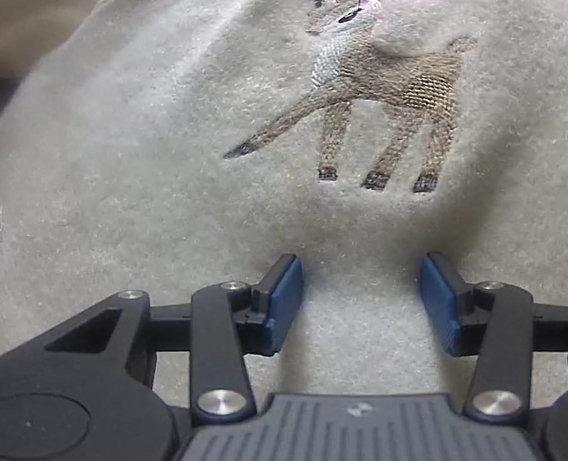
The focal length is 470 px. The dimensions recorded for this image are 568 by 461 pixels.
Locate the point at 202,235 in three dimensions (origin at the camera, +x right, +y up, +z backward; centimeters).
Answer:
(-3.1, -0.2, -17.8)

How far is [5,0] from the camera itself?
1.084ft

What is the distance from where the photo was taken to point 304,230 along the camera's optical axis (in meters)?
0.164

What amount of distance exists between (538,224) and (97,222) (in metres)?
0.182

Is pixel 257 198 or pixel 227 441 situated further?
pixel 257 198

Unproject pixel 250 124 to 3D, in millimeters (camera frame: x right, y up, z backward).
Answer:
(-15, 46, -202)

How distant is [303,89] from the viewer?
204 mm

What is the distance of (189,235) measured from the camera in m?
0.180

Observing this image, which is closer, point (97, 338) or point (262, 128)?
point (97, 338)

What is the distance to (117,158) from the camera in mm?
219

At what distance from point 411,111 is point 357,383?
0.110 m

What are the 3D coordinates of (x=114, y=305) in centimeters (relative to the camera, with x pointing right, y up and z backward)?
(-3.7, -1.7, -9.6)

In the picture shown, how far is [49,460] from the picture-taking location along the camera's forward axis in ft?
0.168

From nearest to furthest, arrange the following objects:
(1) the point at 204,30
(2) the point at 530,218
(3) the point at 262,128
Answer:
(2) the point at 530,218
(3) the point at 262,128
(1) the point at 204,30

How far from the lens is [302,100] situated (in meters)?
0.200

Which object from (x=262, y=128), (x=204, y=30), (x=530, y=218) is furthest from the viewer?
(x=204, y=30)

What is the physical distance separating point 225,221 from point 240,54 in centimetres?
10.0

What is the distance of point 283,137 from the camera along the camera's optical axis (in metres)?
0.192

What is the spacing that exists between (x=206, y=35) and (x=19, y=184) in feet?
0.464

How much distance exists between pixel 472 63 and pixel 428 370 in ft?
0.426

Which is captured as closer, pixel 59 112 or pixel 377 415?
pixel 377 415

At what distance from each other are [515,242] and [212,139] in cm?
13.3

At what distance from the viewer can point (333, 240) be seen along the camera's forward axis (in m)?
0.158
